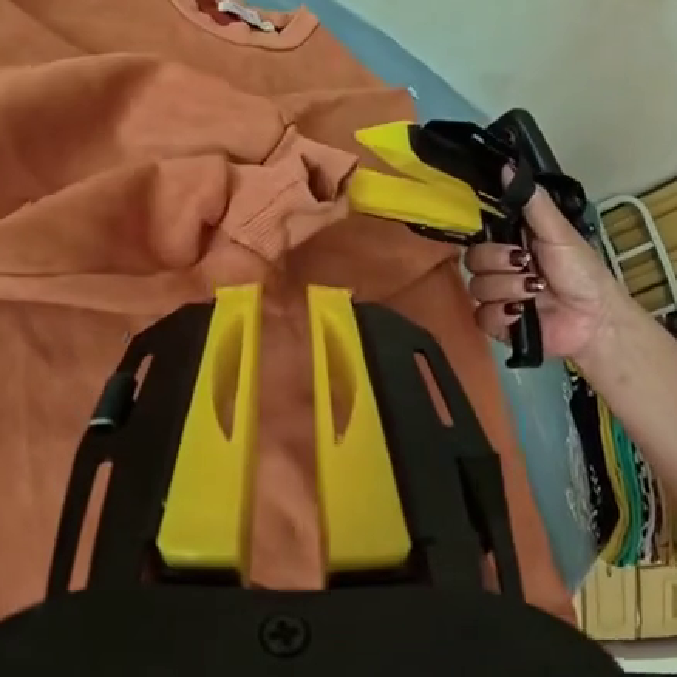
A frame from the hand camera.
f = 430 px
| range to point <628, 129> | 119 cm. |
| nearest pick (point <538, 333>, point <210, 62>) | Point <538, 333>. |
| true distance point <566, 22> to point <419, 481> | 112 cm. |
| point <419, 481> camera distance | 8 cm. |
